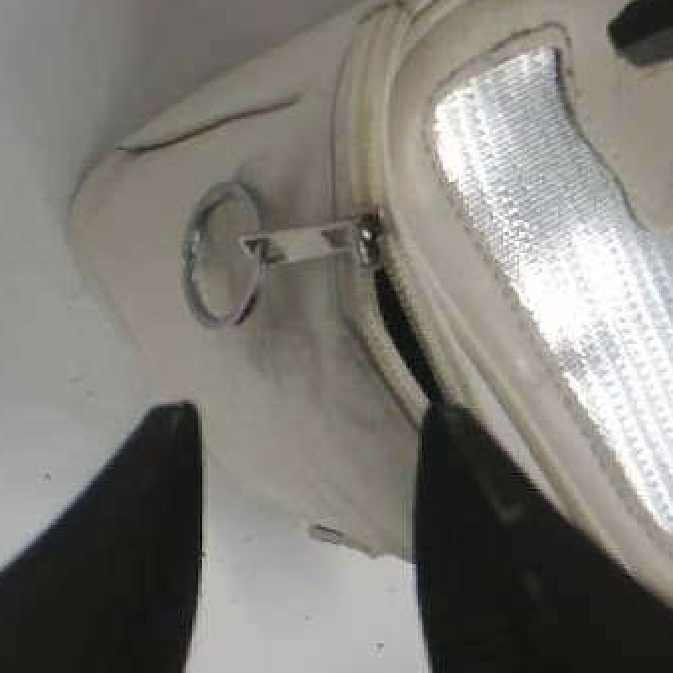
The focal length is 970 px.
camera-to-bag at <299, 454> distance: 21.9 cm
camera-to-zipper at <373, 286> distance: 16.6 cm
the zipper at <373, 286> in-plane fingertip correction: Right 1.2 cm, then up 0.1 cm
